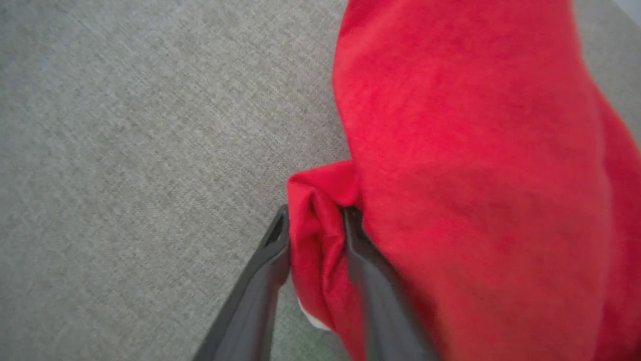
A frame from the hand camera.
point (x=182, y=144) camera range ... 10.4 cm
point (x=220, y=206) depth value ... 10.2 cm
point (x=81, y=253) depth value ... 9.9 cm
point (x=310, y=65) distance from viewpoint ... 11.3 cm
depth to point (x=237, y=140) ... 10.5 cm
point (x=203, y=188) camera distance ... 10.2 cm
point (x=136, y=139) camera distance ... 10.3 cm
